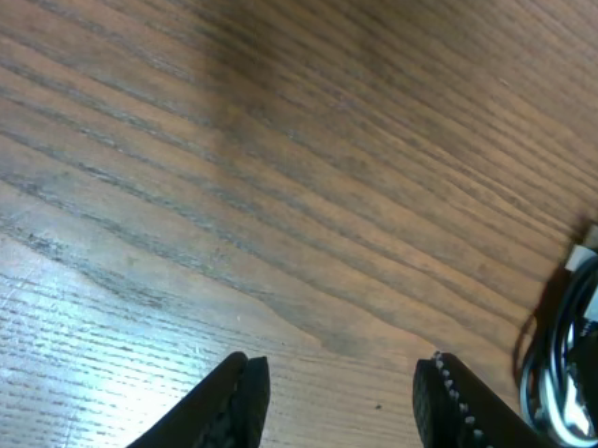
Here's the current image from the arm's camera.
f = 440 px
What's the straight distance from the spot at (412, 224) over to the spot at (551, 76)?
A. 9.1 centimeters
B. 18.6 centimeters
A. 9.1 centimeters

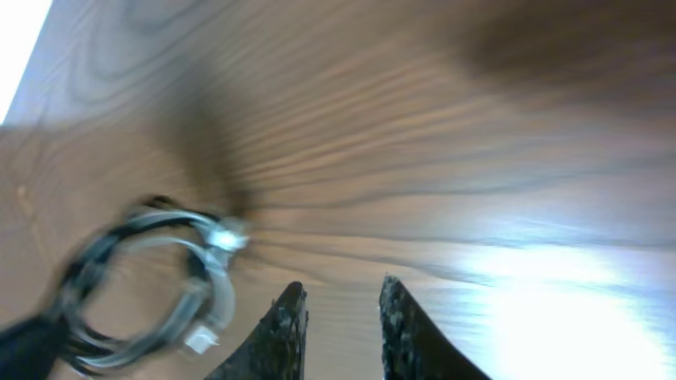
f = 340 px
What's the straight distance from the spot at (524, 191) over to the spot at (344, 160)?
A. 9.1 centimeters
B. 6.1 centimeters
A. 9.1 centimeters

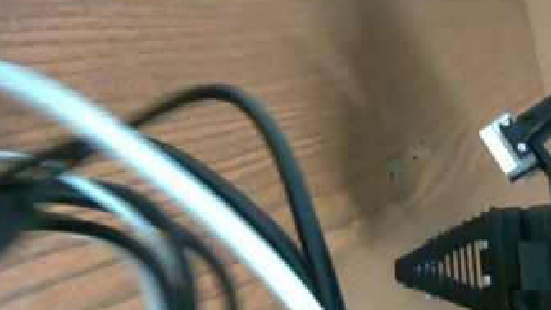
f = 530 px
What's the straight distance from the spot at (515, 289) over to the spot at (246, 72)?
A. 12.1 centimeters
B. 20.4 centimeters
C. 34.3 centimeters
B. 20.4 centimeters

